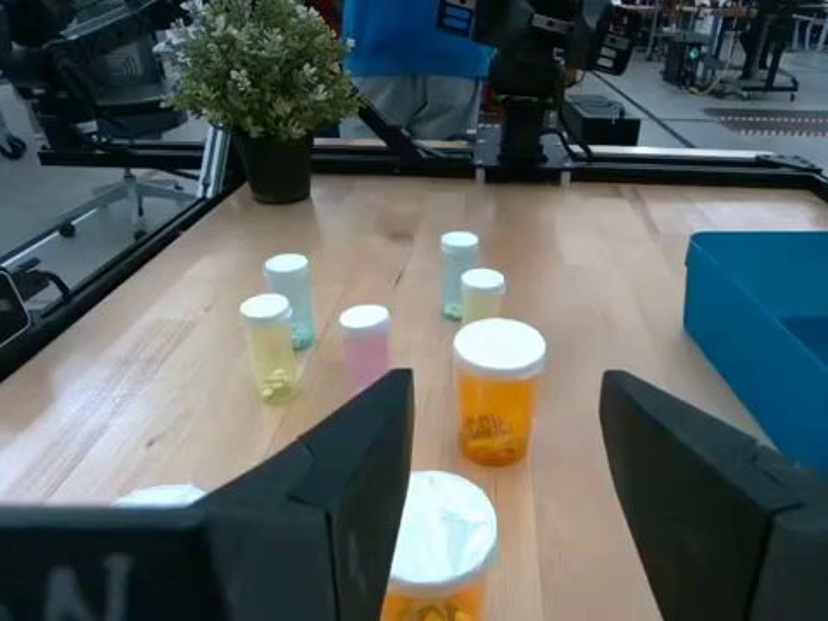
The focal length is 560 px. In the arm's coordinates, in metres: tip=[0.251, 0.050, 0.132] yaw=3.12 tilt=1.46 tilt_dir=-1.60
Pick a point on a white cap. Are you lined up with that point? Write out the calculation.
White cap: at (499, 347)
Spot straight below the gripper: below the image
Offset right in the image ~ 0.011 m
Offset up in the image ~ 0.149 m
Image right, in the arm's axes = (cos(yaw), sin(yaw)) = (cos(3.12), sin(3.12)) = (-1.000, 0.022)
Image up, in the arm's axes = (-sin(yaw), cos(yaw)) = (-0.022, -1.000)
Move = offset right * image right + offset up * image up = 0.011 * (-1.000, 0.022) + 0.149 * (-0.022, -1.000) = (-0.014, -0.149) m
Goal = tip + move = (0.251, 0.050) + (-0.014, -0.149) = (0.237, -0.099) m
Distance to move = sqrt((-0.014)**2 + (-0.149)**2) = 0.150 m
Lined up (within 0.02 m)? 0.150 >= 0.02, so no
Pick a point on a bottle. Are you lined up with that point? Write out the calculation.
Bottle: at (266, 309)
Spot straight below the gripper: below the image
Offset right in the image ~ -0.115 m
Offset up in the image ~ 0.187 m
Image right, in the arm's axes = (cos(yaw), sin(yaw)) = (cos(3.12), sin(3.12)) = (-1.000, 0.022)
Image up, in the arm's axes = (-sin(yaw), cos(yaw)) = (-0.022, -1.000)
Move = offset right * image right + offset up * image up = -0.115 * (-1.000, 0.022) + 0.187 * (-0.022, -1.000) = (0.111, -0.190) m
Goal = tip + move = (0.251, 0.050) + (0.111, -0.190) = (0.362, -0.140) m
Distance to move = sqrt(0.111**2 + (-0.190)**2) = 0.220 m
Lined up (within 0.02 m)? 0.220 >= 0.02, so no
